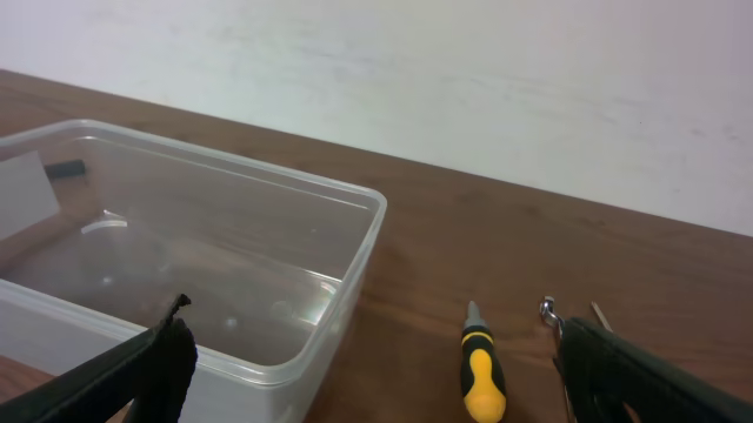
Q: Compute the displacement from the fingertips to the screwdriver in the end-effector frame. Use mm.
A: 73 mm right, 137 mm down and 114 mm forward to get there.
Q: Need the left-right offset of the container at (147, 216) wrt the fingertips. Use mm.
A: 229 mm left or so.
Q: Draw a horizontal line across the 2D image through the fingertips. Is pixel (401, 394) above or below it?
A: Pixel (401, 394) appears below the fingertips in the 2D image.
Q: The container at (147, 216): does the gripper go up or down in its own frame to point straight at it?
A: To aim directly at the container at (147, 216), the end effector must shift, in its own frame, down.
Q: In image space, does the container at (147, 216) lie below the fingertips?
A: No.
